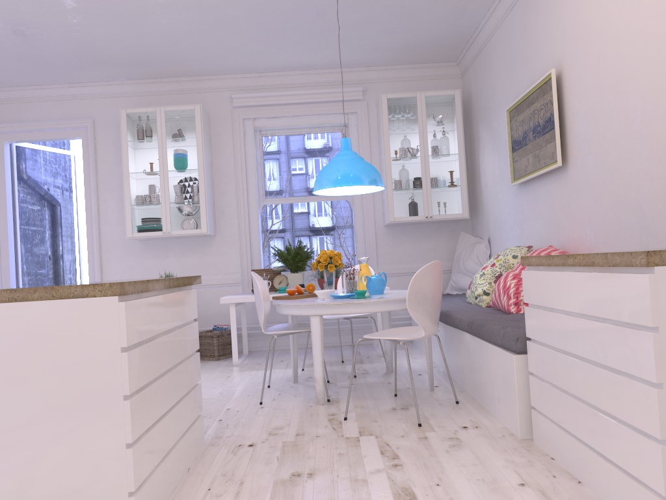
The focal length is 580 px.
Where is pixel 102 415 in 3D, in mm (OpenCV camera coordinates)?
(-747, 534, 1869)

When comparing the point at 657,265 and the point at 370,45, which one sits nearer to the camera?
the point at 657,265

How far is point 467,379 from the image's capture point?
363 cm

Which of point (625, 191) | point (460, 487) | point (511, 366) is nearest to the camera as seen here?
point (460, 487)

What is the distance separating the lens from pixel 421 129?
19.1 feet

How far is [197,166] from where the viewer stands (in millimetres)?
5769

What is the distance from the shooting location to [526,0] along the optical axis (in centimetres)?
424

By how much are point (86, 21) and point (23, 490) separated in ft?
13.0

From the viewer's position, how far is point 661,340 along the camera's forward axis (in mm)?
1598

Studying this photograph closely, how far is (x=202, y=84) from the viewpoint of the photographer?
6175 mm

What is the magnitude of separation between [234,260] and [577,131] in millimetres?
3744

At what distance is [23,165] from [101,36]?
2332 millimetres

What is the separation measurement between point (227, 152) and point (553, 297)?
4542 millimetres

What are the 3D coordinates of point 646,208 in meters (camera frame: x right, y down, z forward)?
(1.54, -0.20, 2.83)

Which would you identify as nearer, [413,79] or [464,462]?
[464,462]

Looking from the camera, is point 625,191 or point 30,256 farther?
point 30,256

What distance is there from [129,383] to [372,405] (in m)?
1.89

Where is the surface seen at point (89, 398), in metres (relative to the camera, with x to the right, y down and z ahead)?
(-0.79, 0.48, 1.87)

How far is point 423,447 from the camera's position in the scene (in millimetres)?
2631

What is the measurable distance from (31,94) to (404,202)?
4.12m

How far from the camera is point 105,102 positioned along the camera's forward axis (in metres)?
6.17

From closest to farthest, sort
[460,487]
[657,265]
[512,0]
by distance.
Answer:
[657,265], [460,487], [512,0]

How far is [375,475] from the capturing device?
232cm
